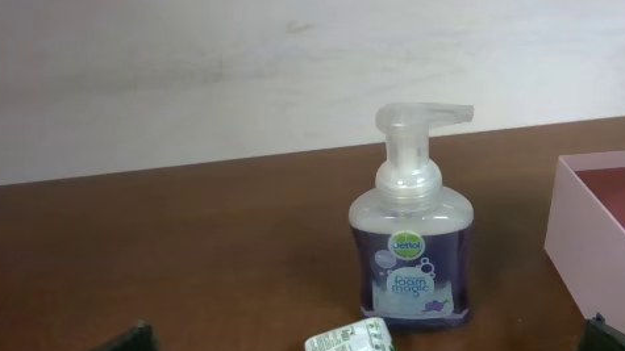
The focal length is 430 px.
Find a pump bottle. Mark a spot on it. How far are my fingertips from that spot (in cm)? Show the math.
Where the fingertips would meet: pixel (366, 345), depth ≈ 9.5 cm
Pump bottle: pixel (412, 213), depth ≈ 26.4 cm
Forward = object depth - fingertip depth = 26.4 - 9.5 = 16.9 cm
Right of the fingertips ≈ 2.6 cm
Down from the fingertips ≈ -2.2 cm
Distance = sqrt(forward^2 + right^2 + down^2) = sqrt(16.9^2 + 2.6^2 + (-2.2)^2) = 17.2 cm
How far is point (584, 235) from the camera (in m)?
0.30
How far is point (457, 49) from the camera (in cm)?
57.6
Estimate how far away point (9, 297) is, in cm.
39.1
